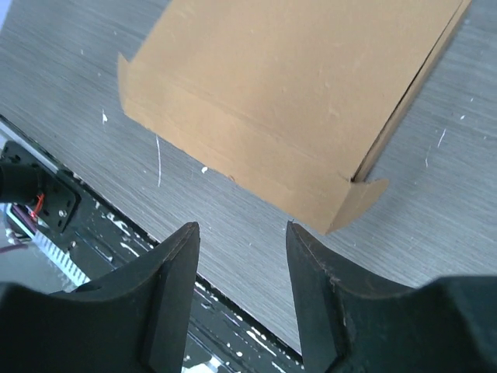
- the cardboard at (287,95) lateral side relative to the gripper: Right
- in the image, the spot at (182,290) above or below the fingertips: Below
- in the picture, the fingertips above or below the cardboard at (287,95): Below
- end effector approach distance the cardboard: 147 millimetres
